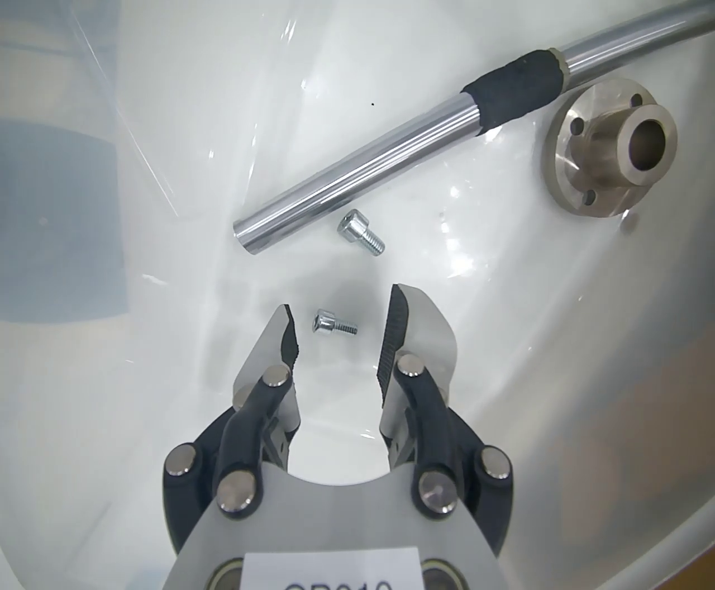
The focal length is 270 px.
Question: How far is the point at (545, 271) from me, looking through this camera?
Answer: 14.2 cm.

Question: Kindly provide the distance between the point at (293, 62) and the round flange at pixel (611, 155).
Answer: 13.0 cm.

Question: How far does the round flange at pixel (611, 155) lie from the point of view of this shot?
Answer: 9.3 cm.

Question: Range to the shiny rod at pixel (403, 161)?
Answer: 11.3 cm.

